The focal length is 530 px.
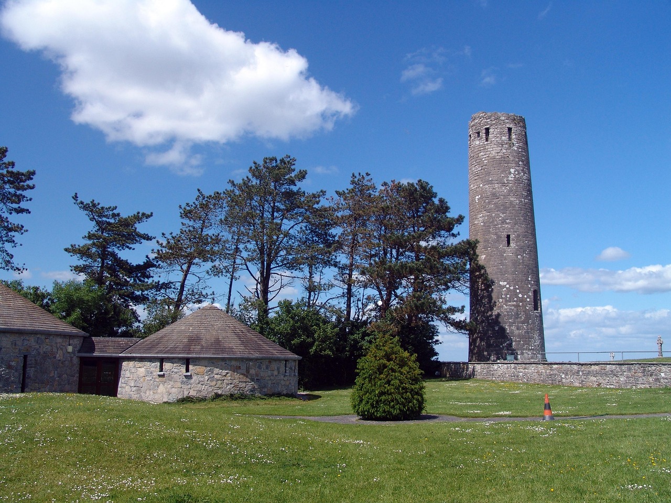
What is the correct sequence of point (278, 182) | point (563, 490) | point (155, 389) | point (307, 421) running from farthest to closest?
point (278, 182) → point (155, 389) → point (307, 421) → point (563, 490)

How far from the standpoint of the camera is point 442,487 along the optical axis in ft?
28.9

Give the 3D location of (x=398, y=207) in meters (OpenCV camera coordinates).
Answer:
(4.79, -3.36, 40.34)

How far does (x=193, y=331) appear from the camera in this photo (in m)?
26.0

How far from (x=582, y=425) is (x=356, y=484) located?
7.99 meters

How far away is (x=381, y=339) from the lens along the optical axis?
1788cm

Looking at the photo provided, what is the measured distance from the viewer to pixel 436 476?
9438 mm

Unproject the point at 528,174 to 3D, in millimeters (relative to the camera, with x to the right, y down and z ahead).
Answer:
(13405, -5344, 37000)

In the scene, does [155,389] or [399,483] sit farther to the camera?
[155,389]

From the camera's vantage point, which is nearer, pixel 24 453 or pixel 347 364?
pixel 24 453

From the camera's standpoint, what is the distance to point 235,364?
966 inches

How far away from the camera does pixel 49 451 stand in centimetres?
1023

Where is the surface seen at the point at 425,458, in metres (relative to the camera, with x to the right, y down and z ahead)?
(1.82, 4.16, 10.70)

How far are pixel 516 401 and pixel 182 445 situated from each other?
16.1m

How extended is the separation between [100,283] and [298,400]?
24.6 meters

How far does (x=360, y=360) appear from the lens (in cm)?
1809

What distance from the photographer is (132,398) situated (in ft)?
81.6

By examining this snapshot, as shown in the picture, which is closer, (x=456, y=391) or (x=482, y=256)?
(x=456, y=391)

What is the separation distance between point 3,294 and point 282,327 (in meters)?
15.8

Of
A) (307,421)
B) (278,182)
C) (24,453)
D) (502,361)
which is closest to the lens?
(24,453)

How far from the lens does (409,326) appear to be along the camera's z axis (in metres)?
38.3

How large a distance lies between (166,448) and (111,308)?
3147cm

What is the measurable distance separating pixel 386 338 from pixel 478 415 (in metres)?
4.00
